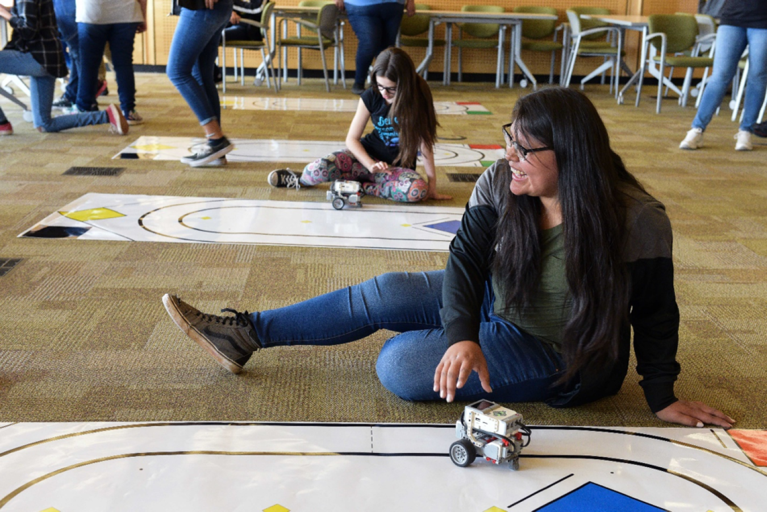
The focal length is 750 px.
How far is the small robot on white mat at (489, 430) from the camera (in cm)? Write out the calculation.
Edge pixels: (455, 433), (531, 433)
True size ~ 14.4 cm
Apparent size = 531 - 455 = 76 px
Distance from the camera = focal length * true size / apparent size = 750 * 14.4 / 76 = 142.1 cm
